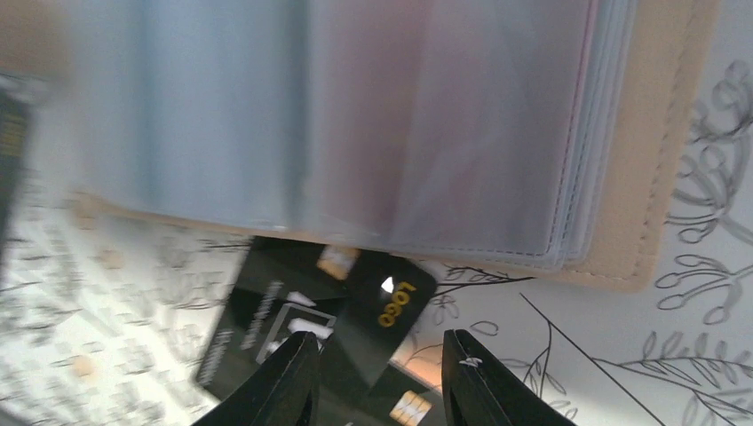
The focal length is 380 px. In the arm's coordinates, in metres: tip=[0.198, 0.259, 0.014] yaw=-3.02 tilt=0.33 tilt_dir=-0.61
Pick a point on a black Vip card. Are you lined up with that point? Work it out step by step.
Black Vip card: at (349, 295)
Where the gripper would land: (398, 325)
Offset right in the picture ≈ -0.014 m
Offset up in the picture ≈ 0.008 m
Picture right, in the arm's axes = (cos(yaw), sin(yaw)) = (cos(-3.02), sin(-3.02)) = (-0.993, -0.121)
Picture up, in the arm's axes = (-sin(yaw), cos(yaw)) = (0.121, -0.993)
Move = offset right · picture right + offset up · picture up = -0.014 · (-0.993, -0.121) + 0.008 · (0.121, -0.993) = (0.015, -0.006) m
New position = tip + move = (0.198, 0.259) + (0.015, -0.006) = (0.213, 0.253) m
Length of the move = √(0.015² + (-0.006)²) = 0.016 m
Lined up (within 0.02 m)? 0.016 < 0.02, so yes
